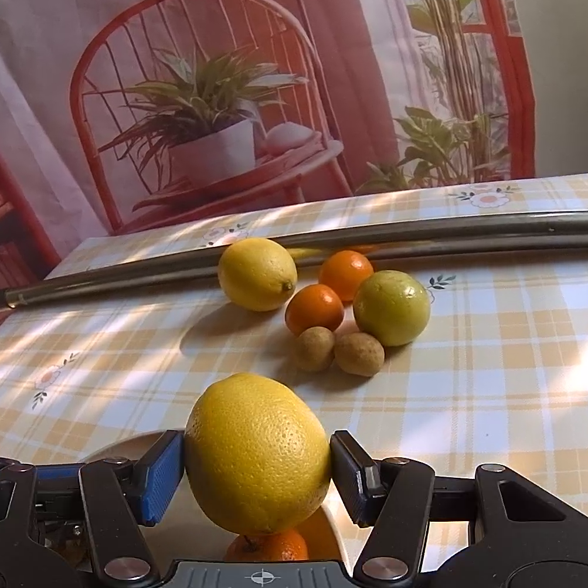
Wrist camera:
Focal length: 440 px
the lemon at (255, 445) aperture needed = 1.7 inches
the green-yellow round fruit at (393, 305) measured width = 1.8 inches
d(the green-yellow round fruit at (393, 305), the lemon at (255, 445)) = 6.0 inches
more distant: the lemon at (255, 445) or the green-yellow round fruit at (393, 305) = The green-yellow round fruit
